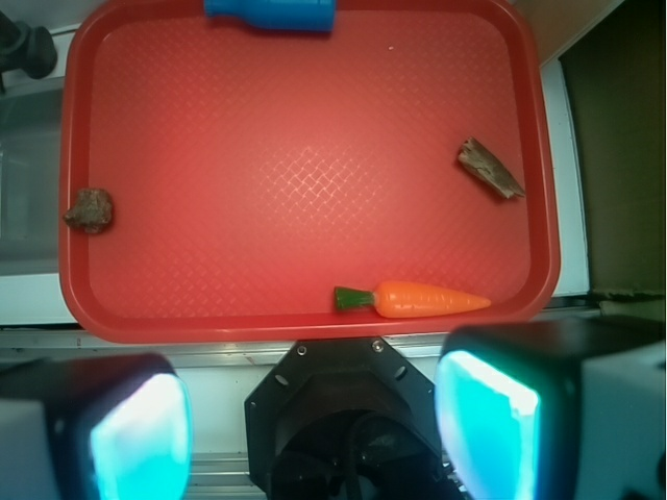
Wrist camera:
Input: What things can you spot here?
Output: Red tray, orange carrot, blue bottle-like object, brown lump, bark-like piece, gripper
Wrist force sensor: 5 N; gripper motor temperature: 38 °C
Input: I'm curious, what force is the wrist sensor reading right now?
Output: 5 N
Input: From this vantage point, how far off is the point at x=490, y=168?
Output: I'd say 28.2 centimeters.
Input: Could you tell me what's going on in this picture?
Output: A robot's gripper hovers by a red tray that holds a toy-like carrot, a blue bottle-shaped object, a piece of what looks like bark or wood, and a brown, rock-like lump.
